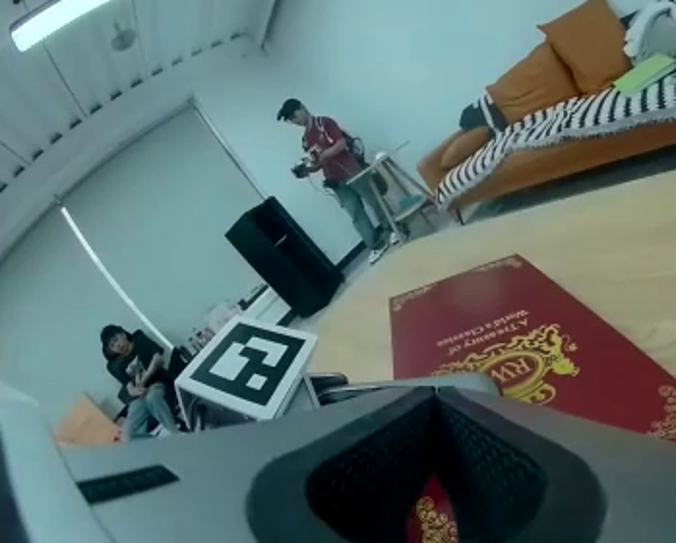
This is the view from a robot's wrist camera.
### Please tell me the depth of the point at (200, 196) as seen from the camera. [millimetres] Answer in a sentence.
From where the picture was taken, the point at (200, 196) is about 3300 mm away.

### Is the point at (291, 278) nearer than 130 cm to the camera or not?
No

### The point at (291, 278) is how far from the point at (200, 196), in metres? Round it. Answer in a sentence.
The point at (200, 196) and the point at (291, 278) sit about 1.47 m from each other.

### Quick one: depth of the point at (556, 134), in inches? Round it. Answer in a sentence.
Measured from the camera, the point at (556, 134) is 36 in away.

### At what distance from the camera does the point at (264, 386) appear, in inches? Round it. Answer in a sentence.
The range from the camera to the point at (264, 386) is 6 in.

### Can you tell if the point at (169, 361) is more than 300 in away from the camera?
No

